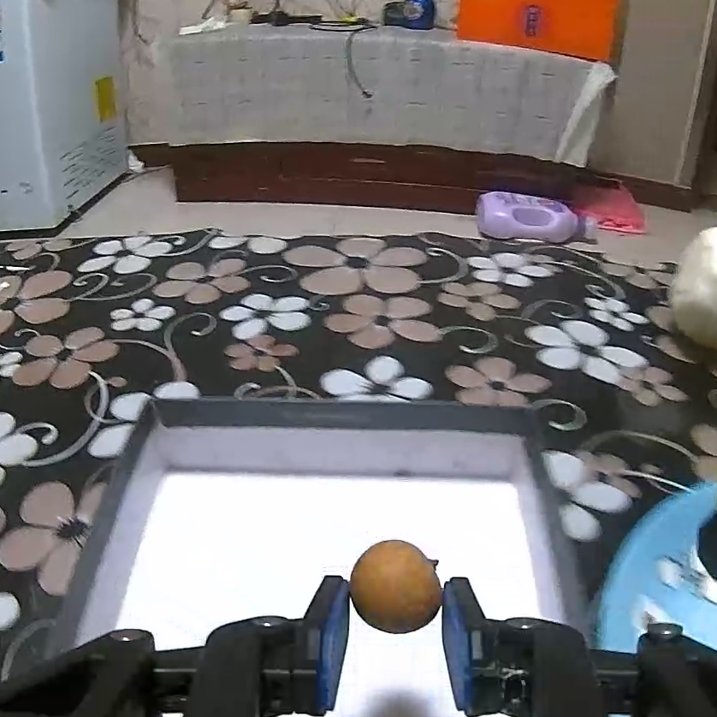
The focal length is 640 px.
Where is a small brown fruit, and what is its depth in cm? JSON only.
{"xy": [395, 588], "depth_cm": 15.0}
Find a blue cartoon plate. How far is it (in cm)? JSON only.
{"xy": [656, 577], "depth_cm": 24.4}
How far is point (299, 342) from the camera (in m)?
0.390
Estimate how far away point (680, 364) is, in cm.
39.9
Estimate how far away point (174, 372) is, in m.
0.360
